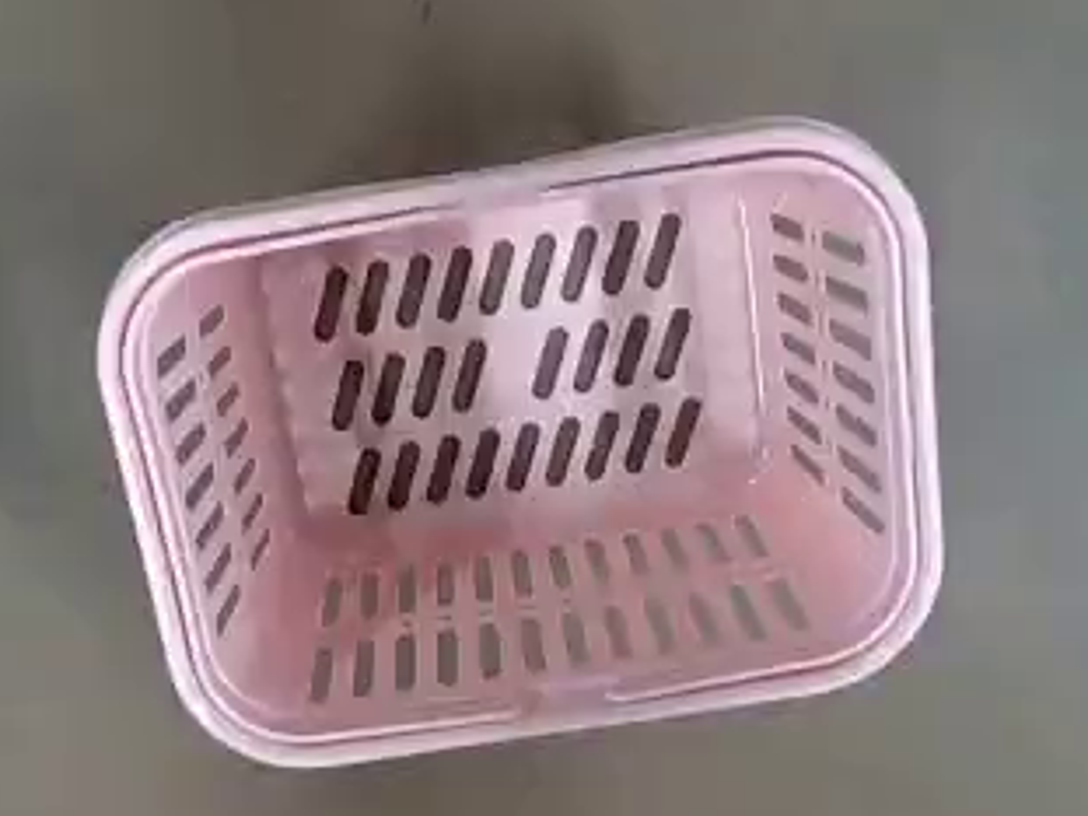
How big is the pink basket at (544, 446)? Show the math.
Actual span ≈ 27.0 cm
Opposite edges: (136, 508), (927, 386)
Apparent span = √((927 - 136)² + (508 - 386)²) = 800 px
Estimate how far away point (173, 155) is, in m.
0.578
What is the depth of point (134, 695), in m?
0.655
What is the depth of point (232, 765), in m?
0.665
